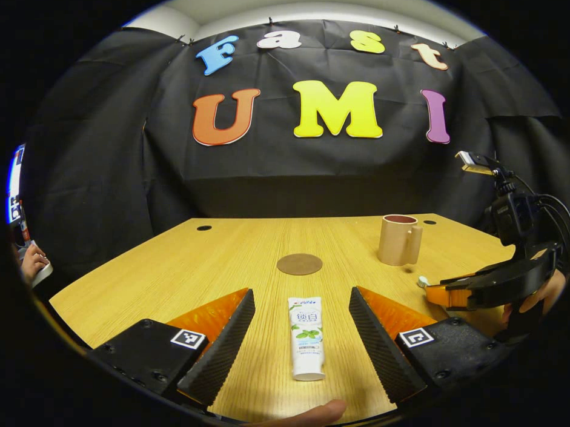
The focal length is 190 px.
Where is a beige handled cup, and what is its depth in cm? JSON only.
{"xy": [401, 232], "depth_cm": 33.1}
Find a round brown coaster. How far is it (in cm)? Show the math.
Position in the image: (298, 264)
Edge pixels: (277, 264), (321, 264)
Size in the image = 321 - 277 = 44 px
True size ~ 9.0 cm
Depth = focal length * true size / size in the image = 190 * 9.0 / 44 = 38.9 cm
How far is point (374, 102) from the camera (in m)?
0.639
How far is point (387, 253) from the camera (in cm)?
36.0
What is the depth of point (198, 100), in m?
0.613
